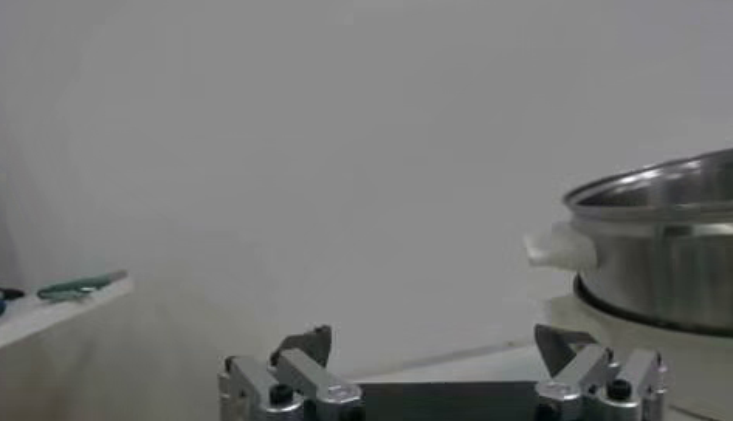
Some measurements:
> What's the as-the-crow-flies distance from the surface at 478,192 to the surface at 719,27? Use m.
0.362 metres.
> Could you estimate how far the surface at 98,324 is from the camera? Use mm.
768 millimetres.
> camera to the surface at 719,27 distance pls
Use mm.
595 millimetres.
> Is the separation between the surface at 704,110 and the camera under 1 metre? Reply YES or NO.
YES.
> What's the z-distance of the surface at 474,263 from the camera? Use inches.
26.6 inches.
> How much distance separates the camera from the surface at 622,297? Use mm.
325 millimetres.
